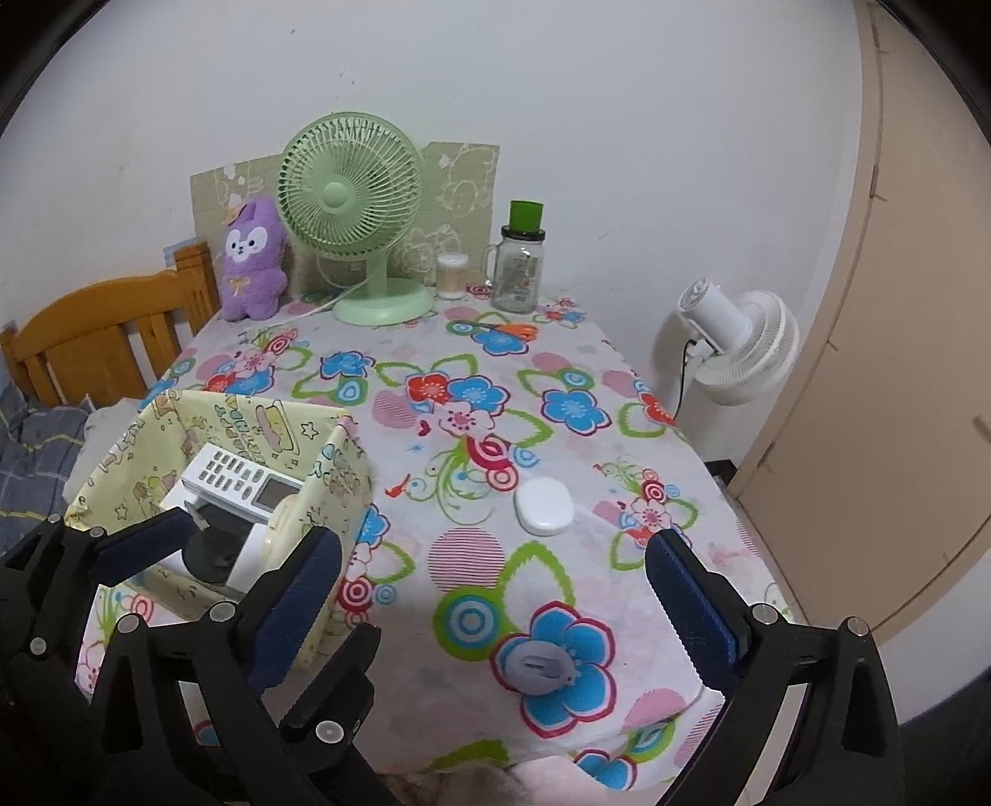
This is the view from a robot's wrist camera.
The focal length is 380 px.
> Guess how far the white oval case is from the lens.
0.297 m.
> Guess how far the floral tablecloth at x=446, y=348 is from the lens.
0.508 m.
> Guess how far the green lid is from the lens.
0.523 m.
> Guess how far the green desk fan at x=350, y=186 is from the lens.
0.379 m.
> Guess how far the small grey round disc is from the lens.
0.204 m.
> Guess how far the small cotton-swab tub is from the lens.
0.626 m.
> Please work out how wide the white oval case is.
0.048 m.
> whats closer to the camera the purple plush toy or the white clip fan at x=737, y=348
The purple plush toy.
